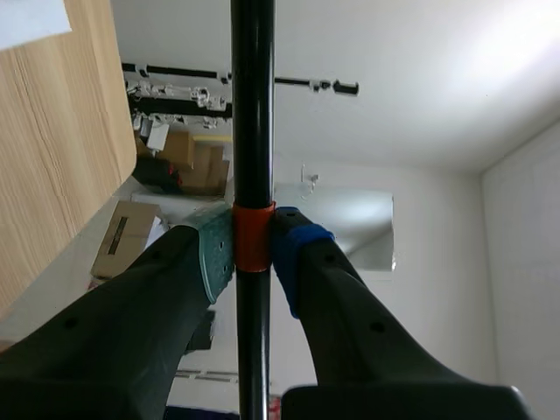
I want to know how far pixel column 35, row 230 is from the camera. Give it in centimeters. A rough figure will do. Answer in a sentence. The distance between the lens and pixel column 35, row 230 is 39cm.
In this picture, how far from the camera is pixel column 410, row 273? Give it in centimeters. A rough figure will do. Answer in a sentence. Seen from the camera, pixel column 410, row 273 lies at a depth of 240cm.
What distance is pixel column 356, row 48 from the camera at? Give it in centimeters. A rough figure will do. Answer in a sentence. From the lens, pixel column 356, row 48 is about 148cm away.
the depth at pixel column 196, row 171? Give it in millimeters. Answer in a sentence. Pixel column 196, row 171 is at a depth of 2367mm.
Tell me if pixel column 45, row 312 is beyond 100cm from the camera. yes
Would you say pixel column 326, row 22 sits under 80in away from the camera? yes
